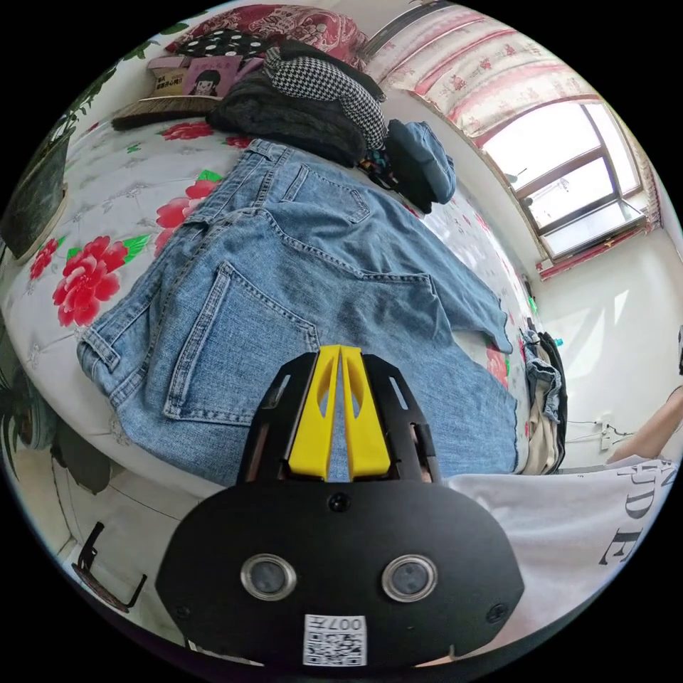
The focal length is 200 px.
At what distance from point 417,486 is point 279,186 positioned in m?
0.39

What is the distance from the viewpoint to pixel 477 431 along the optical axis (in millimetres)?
409

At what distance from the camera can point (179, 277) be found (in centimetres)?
15.3

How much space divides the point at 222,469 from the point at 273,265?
234mm

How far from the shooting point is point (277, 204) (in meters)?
0.23

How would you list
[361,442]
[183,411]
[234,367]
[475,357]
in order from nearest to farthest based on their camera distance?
1. [361,442]
2. [183,411]
3. [234,367]
4. [475,357]

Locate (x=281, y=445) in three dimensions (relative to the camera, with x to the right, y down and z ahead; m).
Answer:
(-0.022, 0.036, 0.065)

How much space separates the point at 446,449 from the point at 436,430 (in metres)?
0.06

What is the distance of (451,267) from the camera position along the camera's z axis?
1.826 feet

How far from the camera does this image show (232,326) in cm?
18.5

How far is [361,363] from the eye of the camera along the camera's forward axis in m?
0.11

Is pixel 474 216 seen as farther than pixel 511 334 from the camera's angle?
Yes

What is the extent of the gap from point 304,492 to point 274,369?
170mm

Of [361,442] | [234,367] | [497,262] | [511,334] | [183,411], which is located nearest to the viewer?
[361,442]

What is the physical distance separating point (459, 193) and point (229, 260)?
1.92 metres

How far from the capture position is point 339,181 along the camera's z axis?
14.24 inches

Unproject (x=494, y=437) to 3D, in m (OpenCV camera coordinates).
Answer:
(0.445, 0.268, 0.454)

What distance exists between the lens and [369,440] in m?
0.07

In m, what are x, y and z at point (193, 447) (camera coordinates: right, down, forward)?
(-0.127, 0.085, 0.128)

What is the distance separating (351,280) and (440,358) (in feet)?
0.81

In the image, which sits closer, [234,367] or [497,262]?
[234,367]

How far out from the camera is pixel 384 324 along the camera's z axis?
30.9 cm
